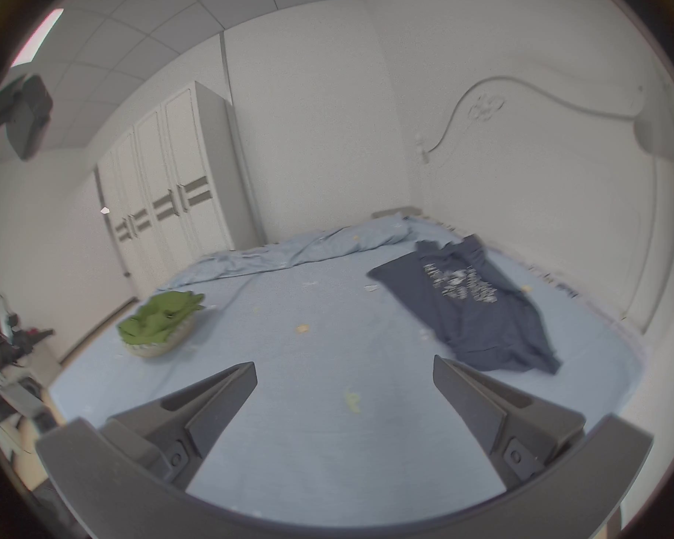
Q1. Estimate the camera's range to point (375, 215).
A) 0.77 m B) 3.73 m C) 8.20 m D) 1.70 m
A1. D

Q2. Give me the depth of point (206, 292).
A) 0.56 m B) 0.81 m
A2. B

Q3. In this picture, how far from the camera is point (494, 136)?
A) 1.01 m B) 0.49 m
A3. B

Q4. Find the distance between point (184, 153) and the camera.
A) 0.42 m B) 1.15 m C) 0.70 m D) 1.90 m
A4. B

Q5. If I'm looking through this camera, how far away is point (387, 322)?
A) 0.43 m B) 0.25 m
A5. A

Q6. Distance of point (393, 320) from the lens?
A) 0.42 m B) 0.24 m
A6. A

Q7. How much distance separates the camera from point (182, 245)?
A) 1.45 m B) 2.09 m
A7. A

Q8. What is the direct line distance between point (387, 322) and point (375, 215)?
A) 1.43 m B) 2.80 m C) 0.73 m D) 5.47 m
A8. A

